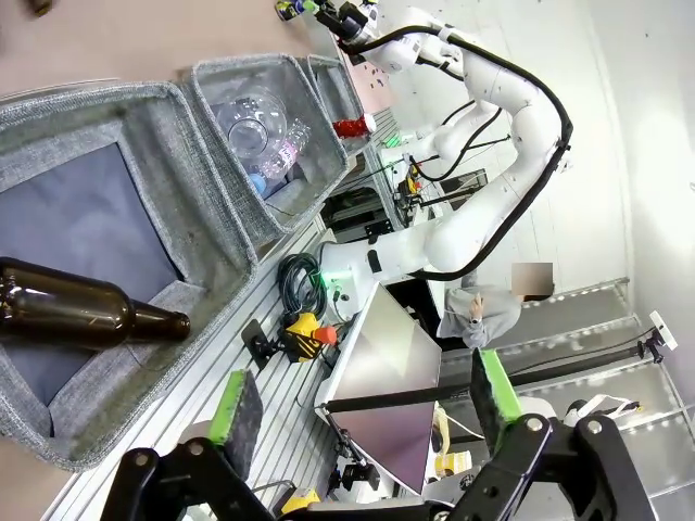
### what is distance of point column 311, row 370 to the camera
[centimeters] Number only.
87.1

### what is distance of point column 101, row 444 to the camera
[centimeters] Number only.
19.9

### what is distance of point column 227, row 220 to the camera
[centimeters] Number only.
38.4

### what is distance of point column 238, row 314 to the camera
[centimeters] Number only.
68.6

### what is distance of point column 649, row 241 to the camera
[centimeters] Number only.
247.3

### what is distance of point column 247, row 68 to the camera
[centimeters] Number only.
48.7

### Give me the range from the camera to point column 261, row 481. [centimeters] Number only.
61.3

